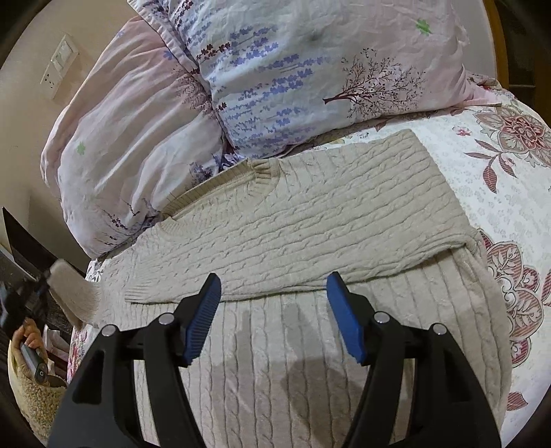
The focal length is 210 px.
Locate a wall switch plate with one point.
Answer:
(60, 65)

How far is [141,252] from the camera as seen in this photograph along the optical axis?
1.012ft

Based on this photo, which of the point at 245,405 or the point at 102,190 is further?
the point at 102,190

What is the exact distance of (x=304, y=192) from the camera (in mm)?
216

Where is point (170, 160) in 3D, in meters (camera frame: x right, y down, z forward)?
(-0.147, -0.091, 0.262)

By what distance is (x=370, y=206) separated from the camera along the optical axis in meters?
0.168

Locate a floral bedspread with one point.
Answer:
(499, 172)

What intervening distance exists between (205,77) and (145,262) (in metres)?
0.292

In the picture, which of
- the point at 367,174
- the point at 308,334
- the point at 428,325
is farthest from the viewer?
the point at 367,174

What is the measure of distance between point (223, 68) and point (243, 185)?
16.2 centimetres

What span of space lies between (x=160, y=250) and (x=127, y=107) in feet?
0.726

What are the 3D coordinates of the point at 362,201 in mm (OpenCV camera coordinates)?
(78, -21, 176)

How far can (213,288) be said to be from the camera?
0.347 ft

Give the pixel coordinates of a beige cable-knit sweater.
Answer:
[310,214]

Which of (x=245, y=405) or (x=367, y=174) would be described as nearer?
(x=245, y=405)

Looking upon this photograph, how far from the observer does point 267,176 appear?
25.5cm

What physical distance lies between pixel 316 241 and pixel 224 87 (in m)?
0.220

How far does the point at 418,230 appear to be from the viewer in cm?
12.8

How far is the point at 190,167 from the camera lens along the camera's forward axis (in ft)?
0.890

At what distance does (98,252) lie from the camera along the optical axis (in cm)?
39.1
